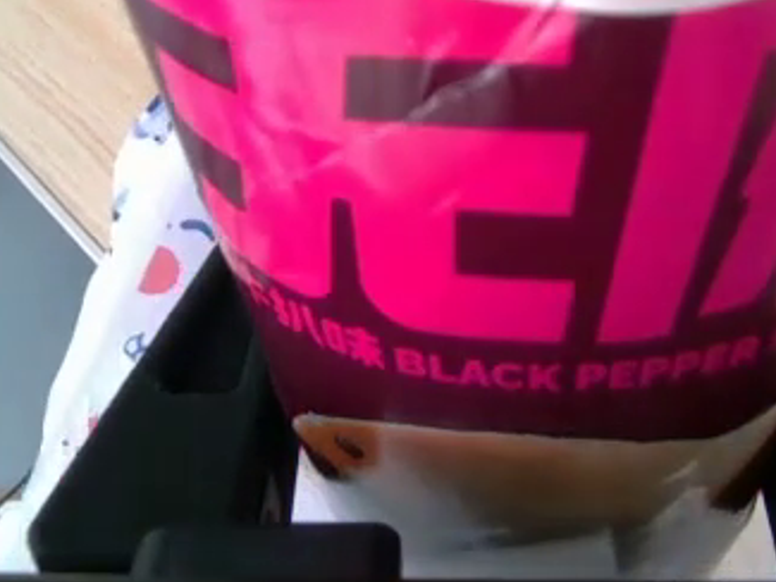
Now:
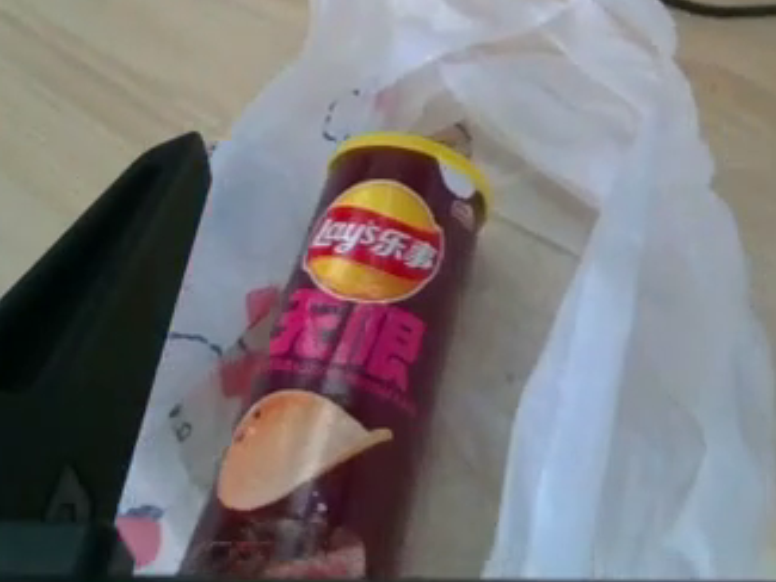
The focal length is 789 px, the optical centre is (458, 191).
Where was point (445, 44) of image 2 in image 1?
out of view
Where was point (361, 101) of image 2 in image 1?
out of view
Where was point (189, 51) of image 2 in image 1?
out of view
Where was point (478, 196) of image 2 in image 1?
hidden
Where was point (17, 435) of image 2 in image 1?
on the gripper
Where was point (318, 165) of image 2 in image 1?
hidden
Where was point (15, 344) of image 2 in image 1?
on the gripper
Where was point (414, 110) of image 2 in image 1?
out of view
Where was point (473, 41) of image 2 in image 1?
out of view
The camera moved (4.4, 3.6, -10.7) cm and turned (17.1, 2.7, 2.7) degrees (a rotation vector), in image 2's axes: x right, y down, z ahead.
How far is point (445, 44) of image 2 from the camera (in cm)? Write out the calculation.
Match in image 1: out of view, so can't triangulate
Depth ≈ 35.4 cm
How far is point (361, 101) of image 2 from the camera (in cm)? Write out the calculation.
Match in image 1: out of view, so can't triangulate
Depth ≈ 36.1 cm
